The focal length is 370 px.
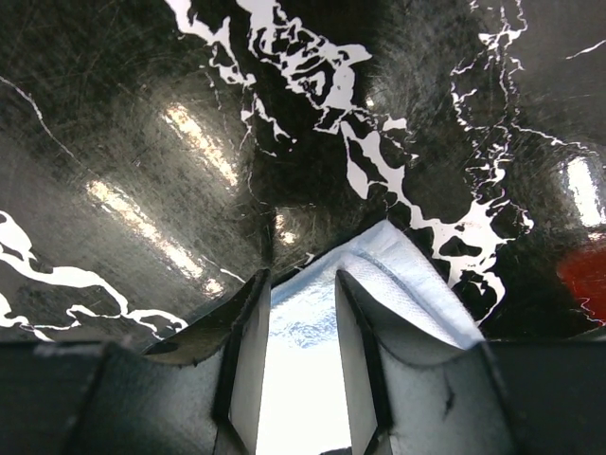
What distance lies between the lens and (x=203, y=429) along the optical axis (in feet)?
0.20

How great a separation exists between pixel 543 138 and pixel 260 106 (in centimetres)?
9.6

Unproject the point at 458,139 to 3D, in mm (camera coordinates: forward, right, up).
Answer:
(126, 52, 31)

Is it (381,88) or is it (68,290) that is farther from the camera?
(68,290)

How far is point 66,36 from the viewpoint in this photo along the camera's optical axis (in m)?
0.11

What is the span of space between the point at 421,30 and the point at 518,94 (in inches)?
1.52

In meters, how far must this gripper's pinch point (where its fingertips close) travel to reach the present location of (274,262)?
0.01

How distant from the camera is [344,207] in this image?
14.1cm

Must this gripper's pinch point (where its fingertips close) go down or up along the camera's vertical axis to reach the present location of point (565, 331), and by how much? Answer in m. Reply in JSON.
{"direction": "down", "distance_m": 0.031}

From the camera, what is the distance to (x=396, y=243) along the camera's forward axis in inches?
5.62

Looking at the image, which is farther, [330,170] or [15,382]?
[330,170]

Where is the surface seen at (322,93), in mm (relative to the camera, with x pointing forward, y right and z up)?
(117, 5, 44)

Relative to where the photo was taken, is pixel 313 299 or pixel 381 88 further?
pixel 313 299

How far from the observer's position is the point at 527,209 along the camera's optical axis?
0.467 ft

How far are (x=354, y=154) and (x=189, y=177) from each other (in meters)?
0.06

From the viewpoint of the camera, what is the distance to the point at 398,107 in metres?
0.12

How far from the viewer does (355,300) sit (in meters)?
0.11

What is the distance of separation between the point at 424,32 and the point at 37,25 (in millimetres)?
111

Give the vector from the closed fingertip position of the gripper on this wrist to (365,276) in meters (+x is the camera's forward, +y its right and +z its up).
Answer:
(0.003, 0.026, 0.001)

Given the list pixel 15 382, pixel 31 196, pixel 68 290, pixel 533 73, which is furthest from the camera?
pixel 68 290

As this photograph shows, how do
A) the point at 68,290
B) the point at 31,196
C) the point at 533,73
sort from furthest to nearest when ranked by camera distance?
1. the point at 68,290
2. the point at 31,196
3. the point at 533,73

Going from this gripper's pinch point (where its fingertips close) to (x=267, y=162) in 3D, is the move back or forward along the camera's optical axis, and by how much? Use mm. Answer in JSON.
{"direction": "back", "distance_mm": 19}

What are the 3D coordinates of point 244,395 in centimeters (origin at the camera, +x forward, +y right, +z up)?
(8.8, -1.5, -3.9)

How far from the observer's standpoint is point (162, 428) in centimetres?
4.8

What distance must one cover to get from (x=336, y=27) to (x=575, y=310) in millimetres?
168

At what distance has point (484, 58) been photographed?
0.366 ft

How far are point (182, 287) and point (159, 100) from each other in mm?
81
